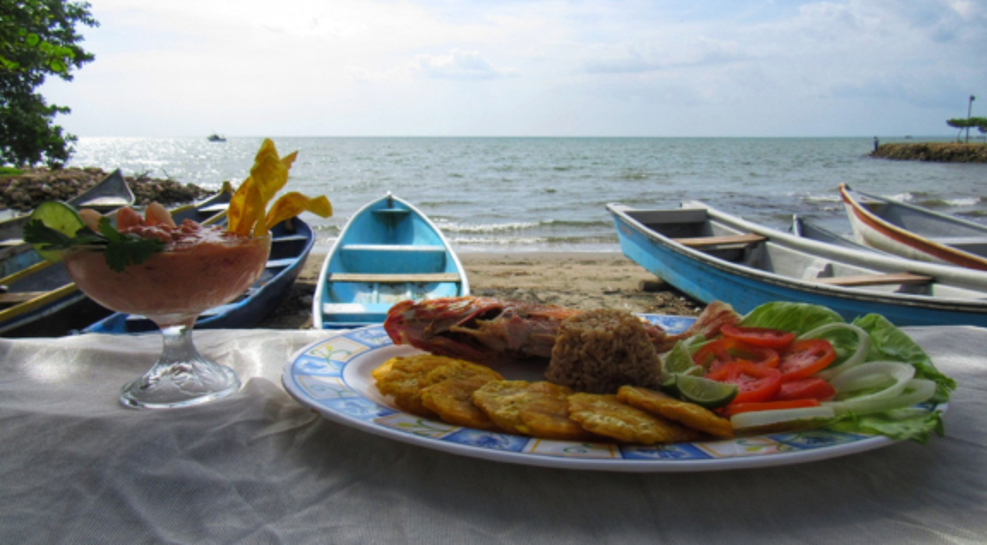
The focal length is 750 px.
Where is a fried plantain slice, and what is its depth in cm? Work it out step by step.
Position in the image: (624, 420)
Edge pixels: (569, 405), (698, 437)
Span in pixels = sqrt((698 - 569)**2 + (437 - 405)**2) = 133 px
Physical span ~ 7.1 cm
Depth = focal length * physical span / span in pixels = 750 * 7.1 / 133 = 40.0 cm
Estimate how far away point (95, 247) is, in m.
0.454
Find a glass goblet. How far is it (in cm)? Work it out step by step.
Position in the image: (175, 309)
Edge pixels: (161, 407), (185, 244)
Span in pixels = sqrt((185 - 161)**2 + (407 - 244)**2) = 165 px
Physical span ~ 10.5 cm
Depth = focal length * physical span / span in pixels = 750 * 10.5 / 165 = 47.7 cm
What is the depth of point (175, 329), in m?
0.501
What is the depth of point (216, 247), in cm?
47.2
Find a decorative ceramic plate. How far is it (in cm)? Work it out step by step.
Position in the image: (374, 413)
Edge pixels: (281, 377), (888, 444)
Span in pixels = sqrt((888 - 281)**2 + (444 - 377)**2) = 611 px
Physical span ~ 33.1 cm
Depth = focal length * physical span / span in pixels = 750 * 33.1 / 611 = 40.6 cm
